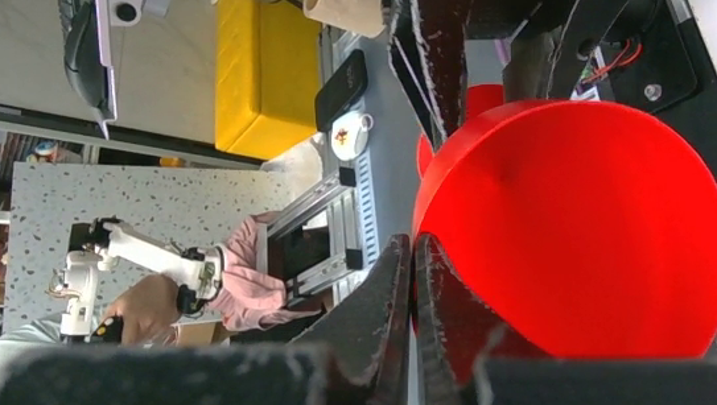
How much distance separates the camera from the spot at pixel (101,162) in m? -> 2.57 m
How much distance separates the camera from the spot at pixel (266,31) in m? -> 2.50 m
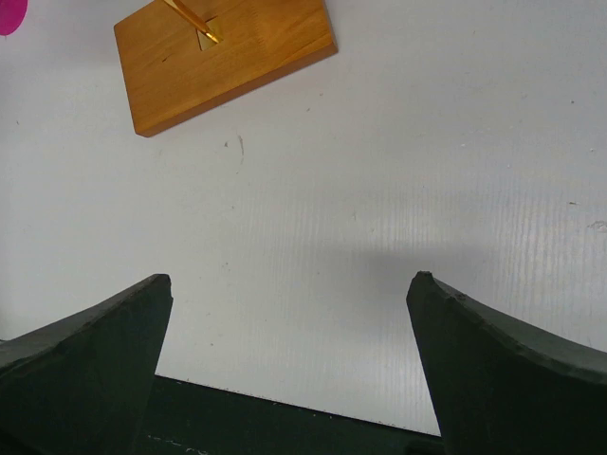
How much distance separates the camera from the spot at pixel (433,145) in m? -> 0.32 m
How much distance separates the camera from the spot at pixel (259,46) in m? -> 0.36 m
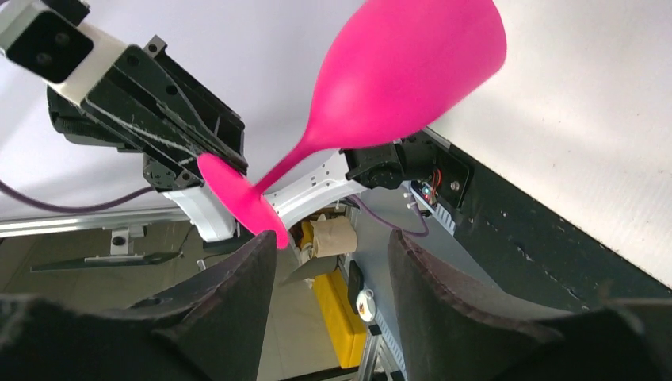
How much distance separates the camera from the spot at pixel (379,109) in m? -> 0.18 m
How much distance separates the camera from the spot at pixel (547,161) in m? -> 0.37 m
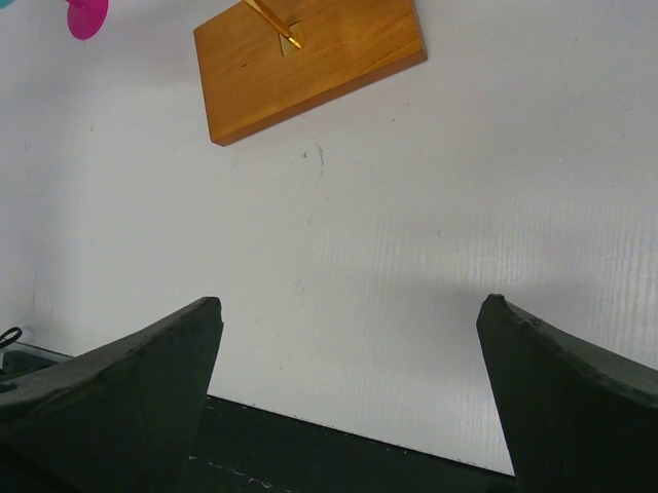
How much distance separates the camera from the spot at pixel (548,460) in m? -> 0.09 m
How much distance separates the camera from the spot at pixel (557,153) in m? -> 0.30 m
